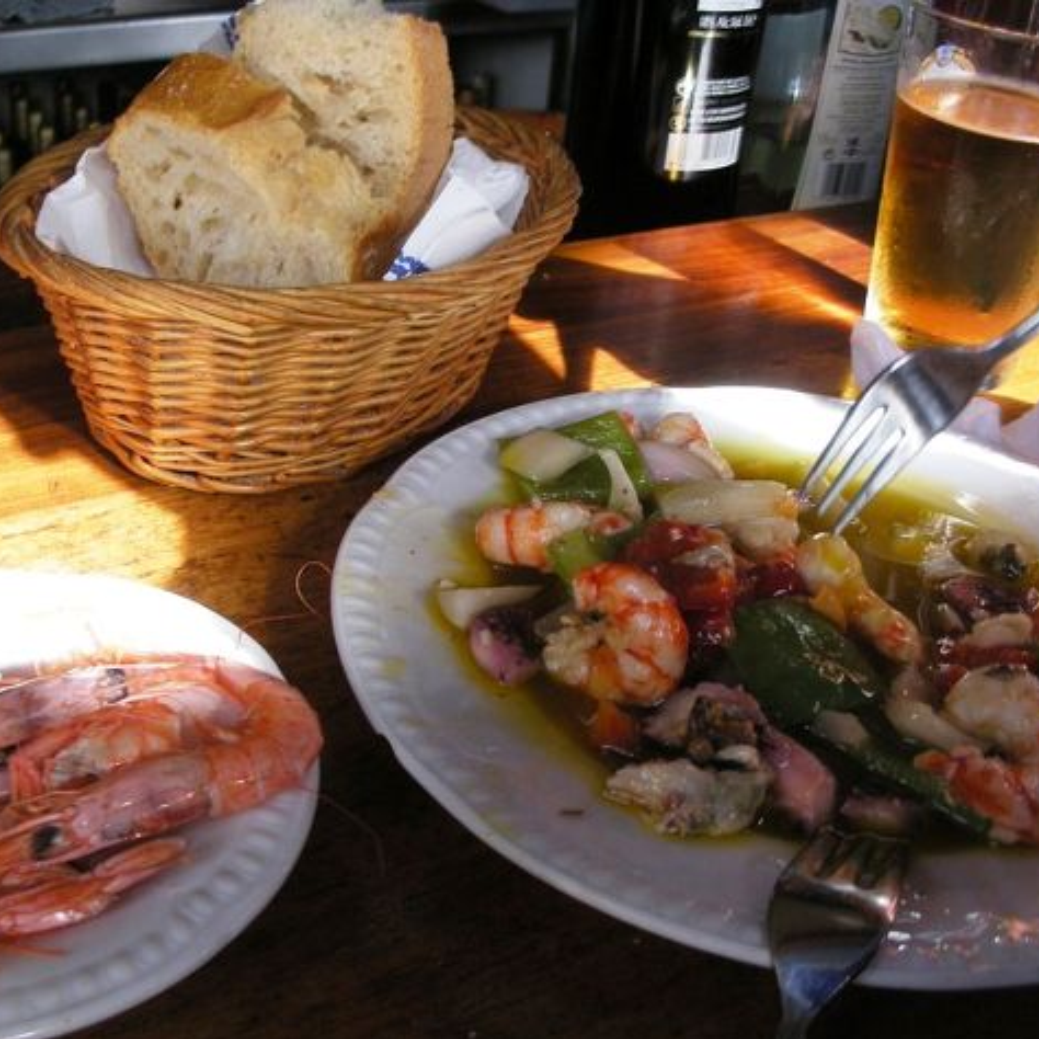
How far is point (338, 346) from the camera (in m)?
0.48
